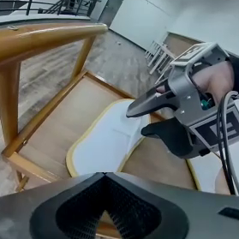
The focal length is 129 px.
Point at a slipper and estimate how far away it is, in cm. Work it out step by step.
Position in the image: (104, 140)
Edge pixels: (90, 126), (126, 160)
Apparent size = √((126 − 90)² + (160 − 126)²) = 50 px
Actual size ≈ 8.6 cm
Distance from the camera = focal length × actual size ÷ apparent size = 129 × 8.6 ÷ 50 = 22.2 cm
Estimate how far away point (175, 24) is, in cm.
422.5
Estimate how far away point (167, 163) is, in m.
0.26
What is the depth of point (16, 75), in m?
0.09
